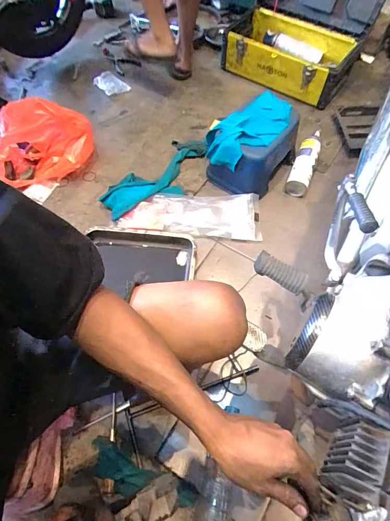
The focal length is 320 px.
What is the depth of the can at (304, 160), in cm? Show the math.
Edge pixels: (318, 130), (293, 197)
Actual size ≈ 23.0 cm
Apparent size = √((318 − 293)² + (197 − 130)²) = 72 px
Distance = focal length × actual size / apparent size = 320 × 23.0 / 72 = 102.2 cm
